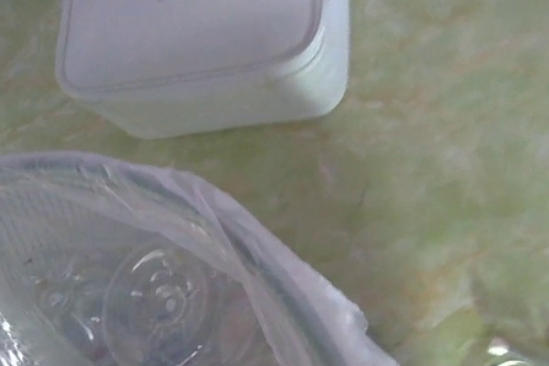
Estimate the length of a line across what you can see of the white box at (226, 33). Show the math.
True span ~ 26.6 cm
Opposite edges: (60, 33), (348, 33)
Span in the image = 348 - 60 = 288 px
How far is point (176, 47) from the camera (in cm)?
40.2
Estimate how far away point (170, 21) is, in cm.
41.0
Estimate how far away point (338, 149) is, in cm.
44.6
